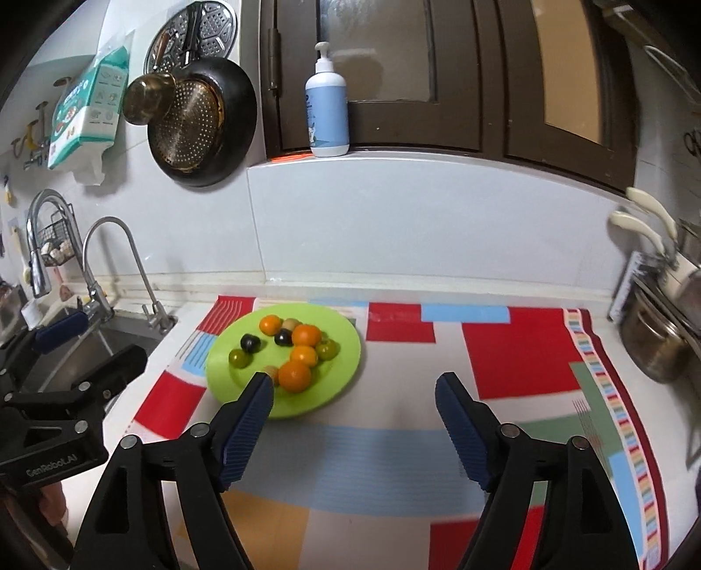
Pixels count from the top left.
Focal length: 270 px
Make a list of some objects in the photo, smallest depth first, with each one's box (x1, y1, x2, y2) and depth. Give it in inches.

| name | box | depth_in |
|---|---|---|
| black frying pan | [148, 2, 258, 187] | 10.2 |
| orange fruit | [278, 361, 312, 394] | 11.6 |
| green plate | [205, 303, 361, 418] | 12.1 |
| orange fruit | [290, 346, 318, 368] | 12.9 |
| green fruit | [229, 349, 251, 369] | 13.2 |
| green fruit | [315, 339, 339, 361] | 13.5 |
| orange fruit | [292, 324, 322, 347] | 13.8 |
| black fruit | [240, 334, 261, 354] | 14.0 |
| black fruit | [274, 328, 293, 347] | 14.5 |
| orange fruit | [259, 315, 283, 336] | 15.2 |

